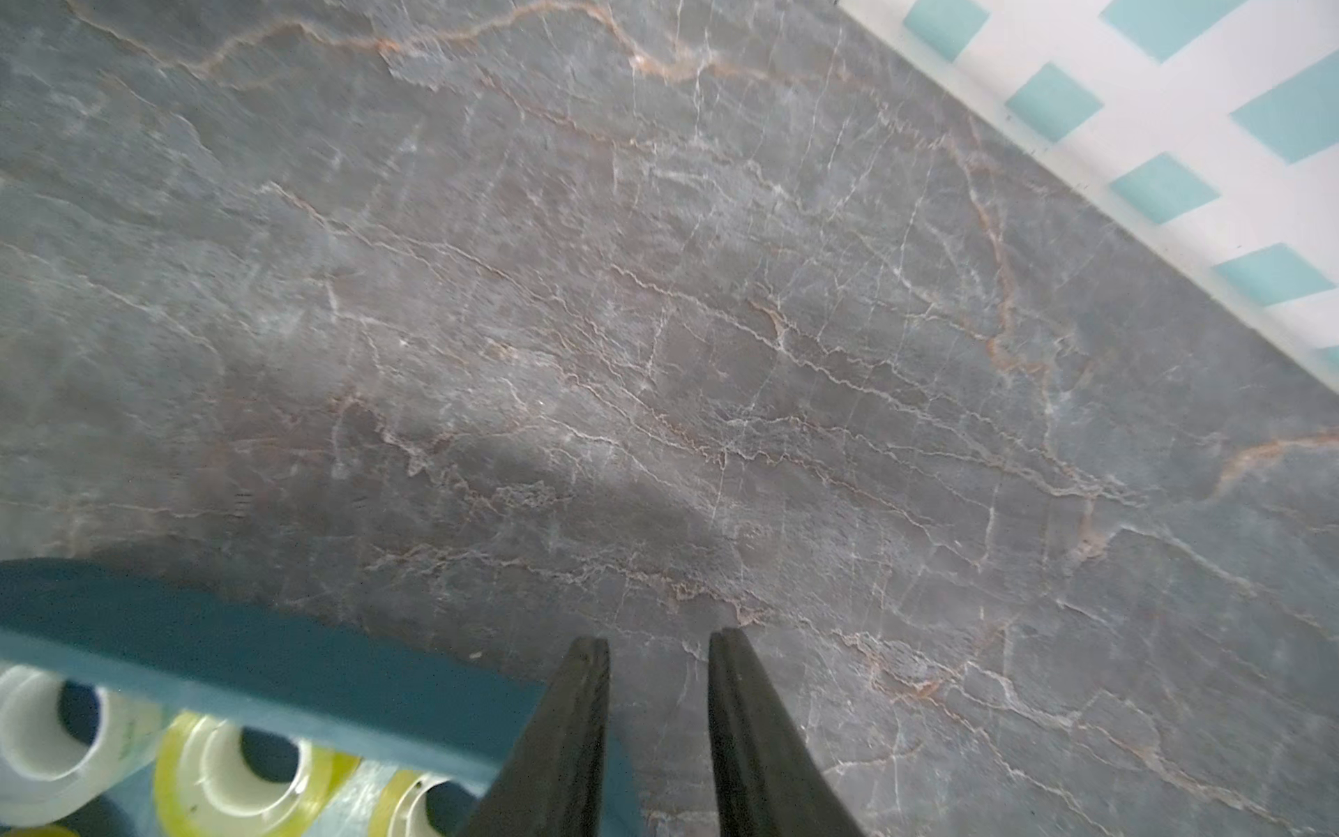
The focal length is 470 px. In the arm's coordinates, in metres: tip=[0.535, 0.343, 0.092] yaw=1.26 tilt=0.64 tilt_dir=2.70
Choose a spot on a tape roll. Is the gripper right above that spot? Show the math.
Tape roll: pixel (211, 800)
Where the gripper would land: (643, 599)
Offset right in the image ≈ -0.123 m
Offset up in the image ≈ -0.048 m
Image right, in the arm's axes = (cos(yaw), sin(yaw)) = (cos(1.26), sin(1.26)) = (0.306, 0.952)
Image up, in the arm's axes = (-sin(yaw), cos(yaw)) = (-0.952, 0.306)
Move = offset right * image right + offset up * image up = -0.123 * (0.306, 0.952) + (-0.048) * (-0.952, 0.306) = (0.008, -0.132) m
Target = tip + move = (0.535, 0.343) + (0.008, -0.132) = (0.543, 0.211) m
Distance to move = sqrt(0.008^2 + (-0.132)^2) = 0.132 m
Lined up (within 0.02 m)? 0.132 >= 0.02, so no
